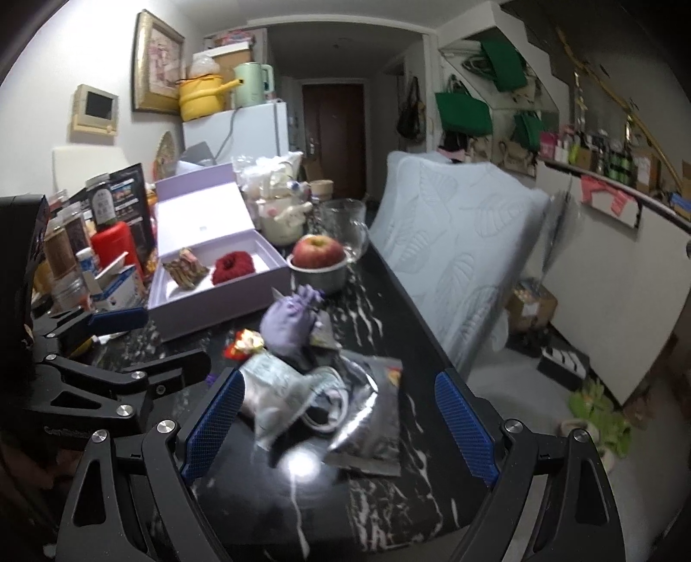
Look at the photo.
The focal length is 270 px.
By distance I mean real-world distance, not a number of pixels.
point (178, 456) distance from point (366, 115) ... 4292 mm
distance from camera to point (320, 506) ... 161 mm
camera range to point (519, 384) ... 1054 mm
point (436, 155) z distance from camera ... 834 mm
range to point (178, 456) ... 58 mm
